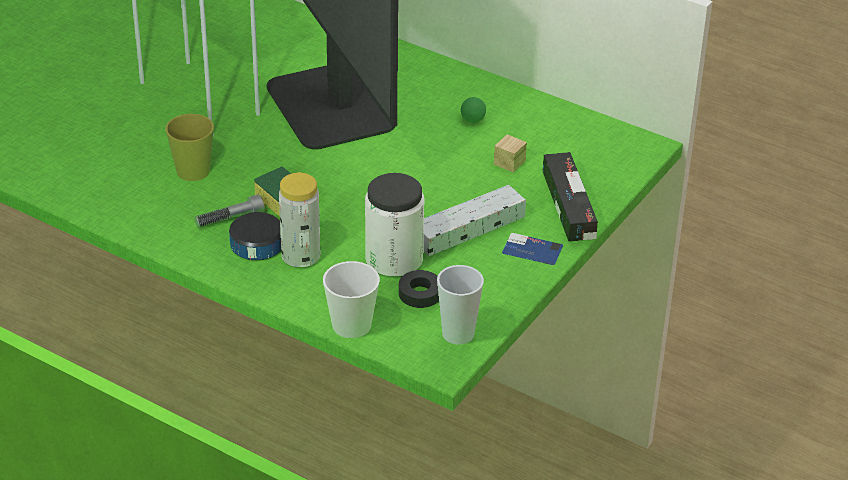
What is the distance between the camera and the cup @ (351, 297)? About 2.61 m.
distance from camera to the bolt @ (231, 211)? About 2.86 m.
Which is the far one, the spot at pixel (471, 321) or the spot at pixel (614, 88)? The spot at pixel (614, 88).
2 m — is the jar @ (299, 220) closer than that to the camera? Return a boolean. False
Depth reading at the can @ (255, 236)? About 2.80 m.
